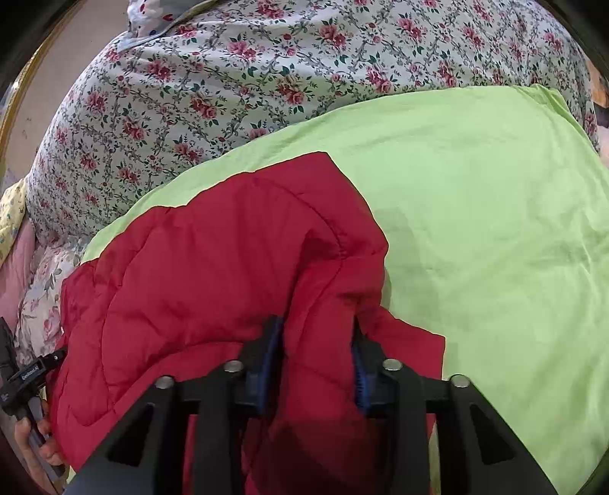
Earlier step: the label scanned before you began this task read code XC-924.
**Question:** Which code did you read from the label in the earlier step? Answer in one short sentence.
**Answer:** The label code was XC-924.

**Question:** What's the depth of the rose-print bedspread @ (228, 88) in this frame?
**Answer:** 283mm.

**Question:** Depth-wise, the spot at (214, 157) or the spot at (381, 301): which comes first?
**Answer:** The spot at (381, 301).

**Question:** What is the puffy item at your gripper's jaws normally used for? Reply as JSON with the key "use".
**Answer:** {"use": "worn to keep warm"}

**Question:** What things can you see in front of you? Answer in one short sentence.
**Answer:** I can see a red padded jacket, a light green sheet, flower-patterned fabric and black grippers.

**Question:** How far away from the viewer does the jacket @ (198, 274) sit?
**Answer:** 118mm.

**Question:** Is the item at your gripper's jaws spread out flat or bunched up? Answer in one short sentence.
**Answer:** It is bunched up.

